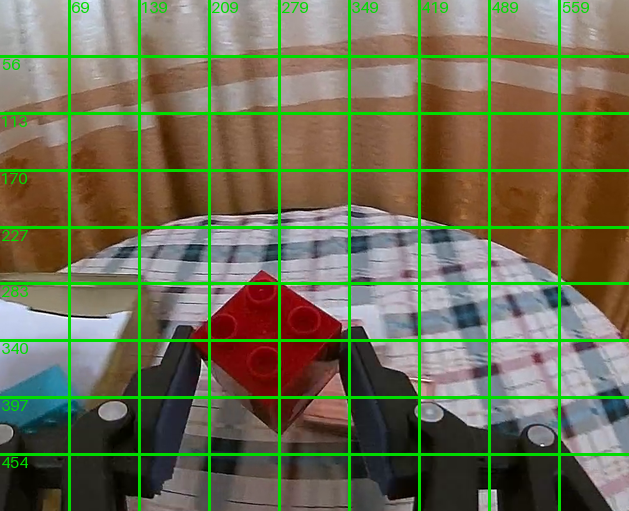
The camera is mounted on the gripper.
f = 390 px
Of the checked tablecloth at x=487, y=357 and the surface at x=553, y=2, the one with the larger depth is the surface at x=553, y=2.
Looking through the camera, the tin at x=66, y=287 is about 28.3 cm away.
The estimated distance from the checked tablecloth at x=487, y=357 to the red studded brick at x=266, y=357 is 20.0 cm.
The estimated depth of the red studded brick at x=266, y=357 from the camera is 9.9 cm.
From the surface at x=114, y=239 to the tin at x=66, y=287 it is 29.5 cm.
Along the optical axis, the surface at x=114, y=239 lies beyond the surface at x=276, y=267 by 19.6 cm.
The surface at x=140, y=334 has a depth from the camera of 24.7 cm.
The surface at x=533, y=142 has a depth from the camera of 48.3 cm.
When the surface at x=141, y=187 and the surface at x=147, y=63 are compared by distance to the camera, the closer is the surface at x=147, y=63.
